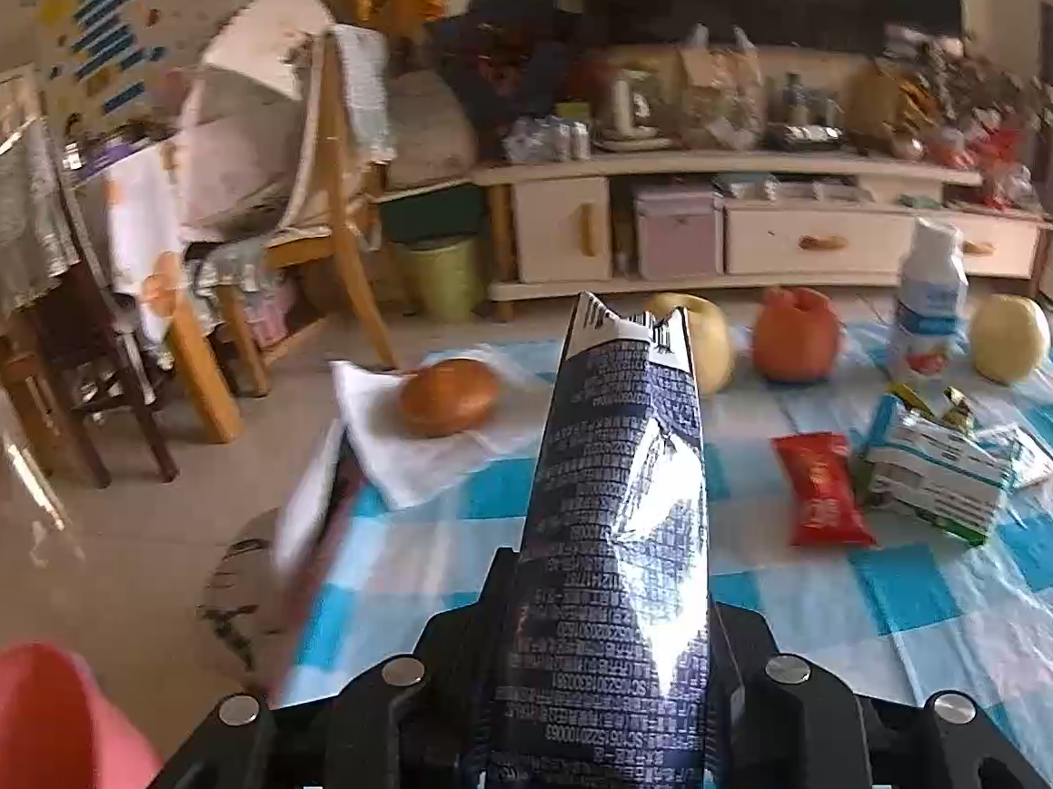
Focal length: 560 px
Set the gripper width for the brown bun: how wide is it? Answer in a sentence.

My estimate is 7.7 centimetres.

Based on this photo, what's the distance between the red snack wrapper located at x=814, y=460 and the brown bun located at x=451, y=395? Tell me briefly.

Somewhere around 25.1 centimetres.

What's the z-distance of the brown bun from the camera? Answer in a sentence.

It's roughly 39.4 centimetres from the lens.

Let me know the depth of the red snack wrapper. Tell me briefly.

31.0 centimetres or so.

